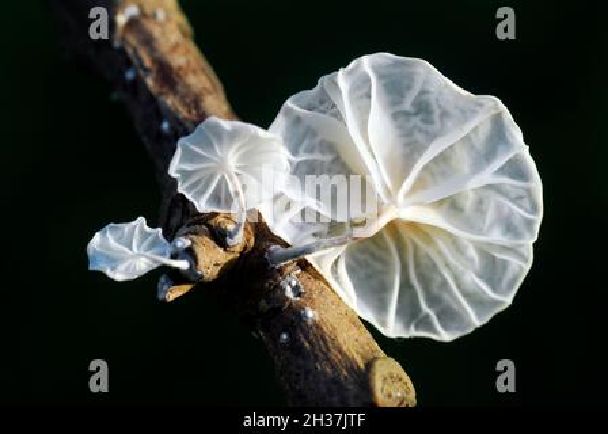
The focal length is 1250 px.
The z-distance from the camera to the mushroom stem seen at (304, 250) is 8.2 cm.
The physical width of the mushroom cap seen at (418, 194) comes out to 1.9 cm.
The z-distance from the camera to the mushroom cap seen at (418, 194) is 8.3 cm.
